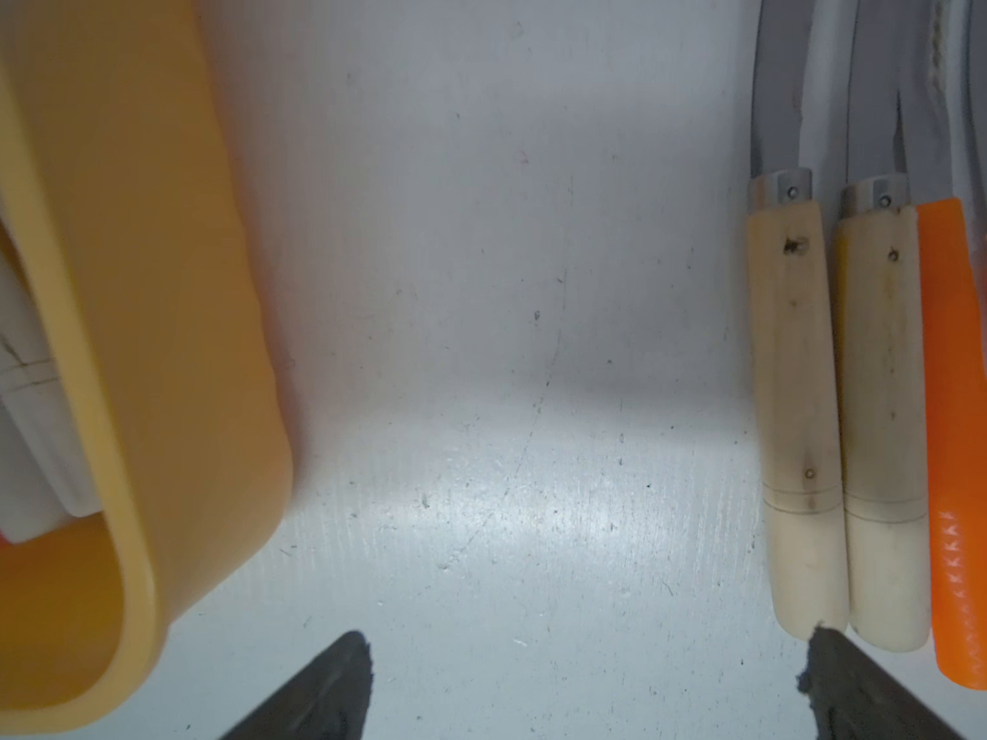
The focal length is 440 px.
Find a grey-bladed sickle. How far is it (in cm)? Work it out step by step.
Position in the image: (780, 125)
Edges: (753, 85), (802, 90)
Apparent size = sqrt((802 - 753)^2 + (90 - 85)^2) = 49 px
Actual size ≈ 1.4 cm
Distance = focal length * actual size / apparent size = 440 * 1.4 / 49 = 12.6 cm
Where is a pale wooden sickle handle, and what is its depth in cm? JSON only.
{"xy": [789, 297], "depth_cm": 11.7}
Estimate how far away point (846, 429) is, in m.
0.13
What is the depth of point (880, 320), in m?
0.12
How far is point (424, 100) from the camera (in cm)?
13.3
